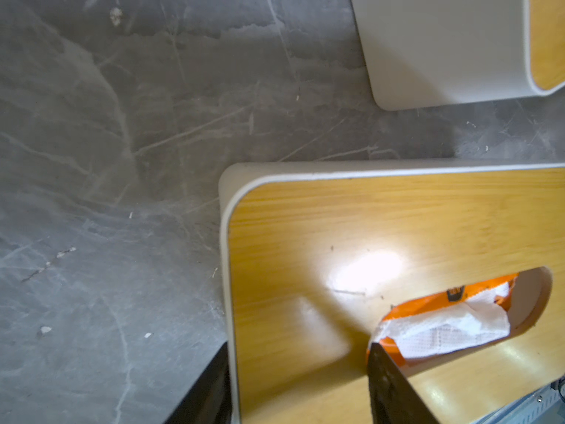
Right now, the tissue box @ (364, 215) is 57 mm from the gripper tips.
